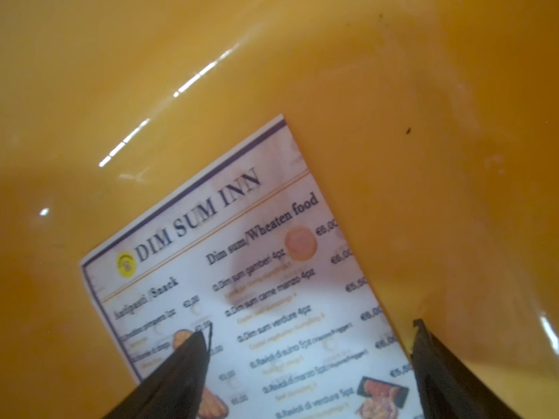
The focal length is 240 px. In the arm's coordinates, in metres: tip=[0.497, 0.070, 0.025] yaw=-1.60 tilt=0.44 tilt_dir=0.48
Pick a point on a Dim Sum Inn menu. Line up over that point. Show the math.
Dim Sum Inn menu: pixel (237, 256)
Going straight down, the gripper lands at: (313, 334)
Error right in the image ≈ -0.035 m
Error up in the image ≈ 0.029 m
Image right, in the arm's axes = (cos(yaw), sin(yaw)) = (cos(-1.60), sin(-1.60)) = (-0.029, -1.000)
Image up, in the arm's axes = (-sin(yaw), cos(yaw)) = (1.000, -0.029)
Move = error right × image right + error up × image up = -0.035 × (-0.029, -1.000) + 0.029 × (1.000, -0.029) = (0.030, 0.034) m
Target = tip + move = (0.497, 0.070) + (0.030, 0.034) = (0.527, 0.104) m
Distance to move = √(0.030² + 0.034²) = 0.045 m
Lined up already (within 0.02 m)? 0.045 ≥ 0.02, so no
